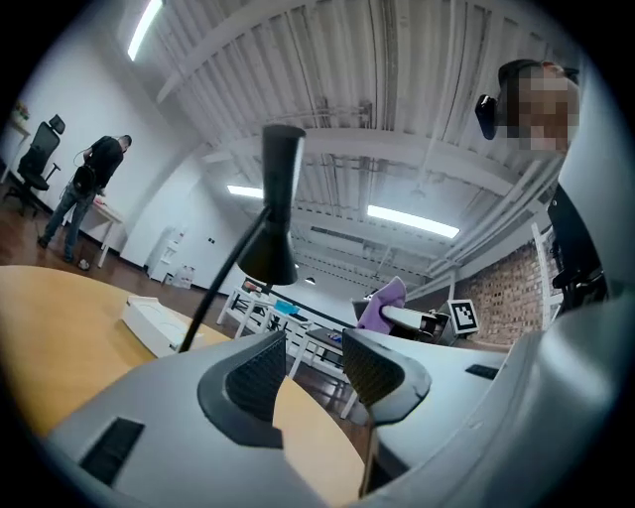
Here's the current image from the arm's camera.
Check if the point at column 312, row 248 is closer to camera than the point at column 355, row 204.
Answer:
No.
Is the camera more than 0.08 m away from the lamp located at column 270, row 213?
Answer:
Yes.
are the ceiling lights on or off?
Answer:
switched on
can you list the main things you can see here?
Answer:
there's a round-edged wooden table, a desk lamp, a white box, an office chair, some desks, a draped cloth, a brick wall, ceiling lights and a couple of people.
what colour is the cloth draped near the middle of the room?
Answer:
the cloth is purple.
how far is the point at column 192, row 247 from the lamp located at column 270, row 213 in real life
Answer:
4.01 m.
